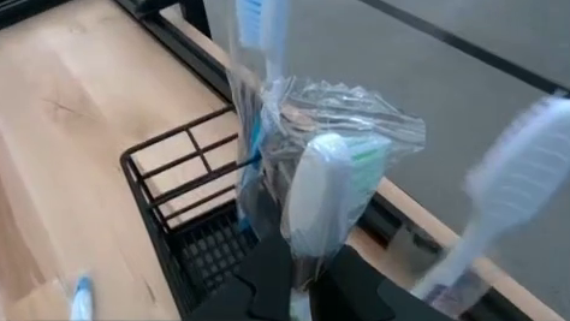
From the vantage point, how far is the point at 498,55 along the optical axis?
5.588 feet

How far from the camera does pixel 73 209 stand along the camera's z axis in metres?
0.29

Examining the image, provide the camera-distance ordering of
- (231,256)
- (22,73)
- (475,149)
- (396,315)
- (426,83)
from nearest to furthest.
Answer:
1. (396,315)
2. (231,256)
3. (22,73)
4. (475,149)
5. (426,83)

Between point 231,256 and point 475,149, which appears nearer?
point 231,256

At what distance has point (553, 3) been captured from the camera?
192.4cm

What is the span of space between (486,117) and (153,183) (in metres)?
1.46

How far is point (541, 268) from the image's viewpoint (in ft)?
3.69

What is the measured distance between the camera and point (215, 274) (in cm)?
24.2

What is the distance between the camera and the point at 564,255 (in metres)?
1.14

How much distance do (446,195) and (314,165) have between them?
4.352ft

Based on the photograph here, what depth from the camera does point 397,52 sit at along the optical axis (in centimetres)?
175.2

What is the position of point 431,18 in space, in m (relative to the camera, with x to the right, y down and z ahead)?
(0.679, -0.661, 1.895)

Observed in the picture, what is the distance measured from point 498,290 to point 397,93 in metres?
1.44

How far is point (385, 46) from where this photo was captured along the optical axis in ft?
5.84

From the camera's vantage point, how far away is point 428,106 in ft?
5.04

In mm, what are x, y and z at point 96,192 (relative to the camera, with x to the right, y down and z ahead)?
(-152, 26, 306)

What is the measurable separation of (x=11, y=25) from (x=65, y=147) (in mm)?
252

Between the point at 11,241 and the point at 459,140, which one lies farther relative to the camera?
the point at 459,140

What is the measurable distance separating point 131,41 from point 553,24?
1.99m

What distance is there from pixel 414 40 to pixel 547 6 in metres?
0.67

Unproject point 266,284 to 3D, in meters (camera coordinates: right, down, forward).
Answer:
(-0.003, 0.023, 0.070)

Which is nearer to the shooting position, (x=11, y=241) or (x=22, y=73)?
(x=11, y=241)

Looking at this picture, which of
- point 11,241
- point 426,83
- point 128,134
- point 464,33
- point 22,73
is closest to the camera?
point 11,241
